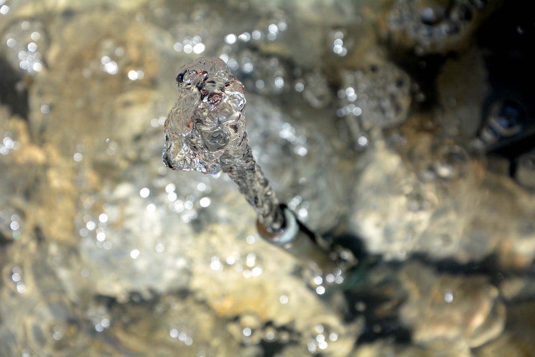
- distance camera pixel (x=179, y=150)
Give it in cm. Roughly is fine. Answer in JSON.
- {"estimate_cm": 45}
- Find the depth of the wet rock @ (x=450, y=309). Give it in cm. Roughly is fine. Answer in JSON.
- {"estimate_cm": 58}
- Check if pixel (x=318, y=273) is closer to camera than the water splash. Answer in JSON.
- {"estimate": false}
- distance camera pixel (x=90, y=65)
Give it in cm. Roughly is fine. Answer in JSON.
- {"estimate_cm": 64}
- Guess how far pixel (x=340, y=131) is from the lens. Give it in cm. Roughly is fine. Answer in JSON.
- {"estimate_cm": 62}
